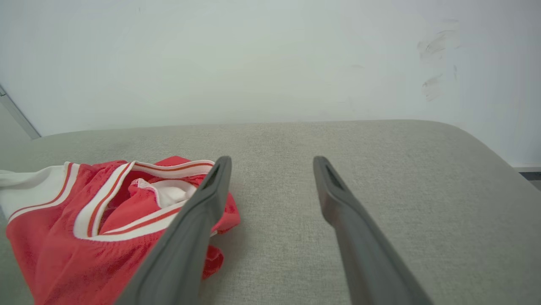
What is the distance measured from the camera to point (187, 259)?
63 mm

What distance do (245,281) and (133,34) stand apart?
26.06 inches

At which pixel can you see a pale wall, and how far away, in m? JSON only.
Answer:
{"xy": [254, 55], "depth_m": 0.549}

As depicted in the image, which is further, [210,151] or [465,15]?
[465,15]

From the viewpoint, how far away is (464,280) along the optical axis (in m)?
0.178

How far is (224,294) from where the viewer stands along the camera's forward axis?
186 millimetres

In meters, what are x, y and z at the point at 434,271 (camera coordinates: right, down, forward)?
(0.157, 0.116, 0.187)

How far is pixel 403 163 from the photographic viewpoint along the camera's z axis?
12.30 inches

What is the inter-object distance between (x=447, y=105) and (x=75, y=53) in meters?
1.105

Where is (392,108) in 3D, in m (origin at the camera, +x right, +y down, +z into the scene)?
(0.358, -0.119, 0.594)

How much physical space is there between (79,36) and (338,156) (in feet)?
2.531

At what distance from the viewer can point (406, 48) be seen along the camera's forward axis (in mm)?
502

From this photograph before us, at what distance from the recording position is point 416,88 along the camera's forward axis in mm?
554

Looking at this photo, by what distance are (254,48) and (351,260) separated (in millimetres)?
564

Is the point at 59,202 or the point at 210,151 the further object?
the point at 210,151

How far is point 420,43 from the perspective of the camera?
49.2 centimetres

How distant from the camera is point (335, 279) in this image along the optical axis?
7.42 inches
